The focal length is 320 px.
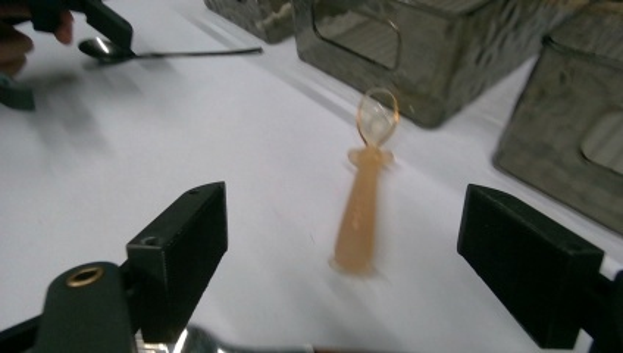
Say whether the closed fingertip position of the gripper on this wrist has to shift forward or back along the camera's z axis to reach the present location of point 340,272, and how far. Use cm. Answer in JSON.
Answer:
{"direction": "forward", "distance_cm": 4.3}

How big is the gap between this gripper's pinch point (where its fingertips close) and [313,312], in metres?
0.064

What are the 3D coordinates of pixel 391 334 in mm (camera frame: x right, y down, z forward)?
(34, 67, 135)

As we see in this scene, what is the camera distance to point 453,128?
0.702 ft

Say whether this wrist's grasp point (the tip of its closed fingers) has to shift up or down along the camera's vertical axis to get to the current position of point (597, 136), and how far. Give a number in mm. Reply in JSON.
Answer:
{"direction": "up", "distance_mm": 24}

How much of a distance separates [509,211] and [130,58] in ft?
1.204

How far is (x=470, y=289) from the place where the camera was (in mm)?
145

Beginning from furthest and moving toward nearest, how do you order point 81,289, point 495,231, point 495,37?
point 495,37 → point 495,231 → point 81,289

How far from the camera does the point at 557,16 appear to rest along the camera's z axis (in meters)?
0.242

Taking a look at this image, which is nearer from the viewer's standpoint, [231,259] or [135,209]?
[231,259]

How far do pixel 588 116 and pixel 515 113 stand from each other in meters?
0.031

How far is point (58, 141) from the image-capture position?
9.72 inches

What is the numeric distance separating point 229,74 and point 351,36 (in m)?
0.120

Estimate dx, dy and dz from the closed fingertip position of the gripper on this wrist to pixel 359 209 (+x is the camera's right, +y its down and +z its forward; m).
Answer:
(0.016, 0.010, 0.052)

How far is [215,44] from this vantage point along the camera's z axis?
327mm

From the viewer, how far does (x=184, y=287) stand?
0.070m

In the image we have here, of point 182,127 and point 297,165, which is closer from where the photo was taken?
point 297,165

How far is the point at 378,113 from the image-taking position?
229mm

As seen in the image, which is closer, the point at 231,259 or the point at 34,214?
the point at 231,259

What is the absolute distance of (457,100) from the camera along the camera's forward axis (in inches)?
8.32

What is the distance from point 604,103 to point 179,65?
313 millimetres

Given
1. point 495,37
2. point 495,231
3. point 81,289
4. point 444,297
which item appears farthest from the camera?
point 495,37

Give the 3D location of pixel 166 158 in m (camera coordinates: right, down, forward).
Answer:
(-0.101, -0.013, 0.222)

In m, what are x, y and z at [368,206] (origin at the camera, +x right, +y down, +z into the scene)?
(0.029, 0.016, 0.166)

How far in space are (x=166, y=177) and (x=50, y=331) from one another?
0.174 meters

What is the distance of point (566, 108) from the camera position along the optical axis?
14.2cm

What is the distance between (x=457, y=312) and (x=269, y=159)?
136mm
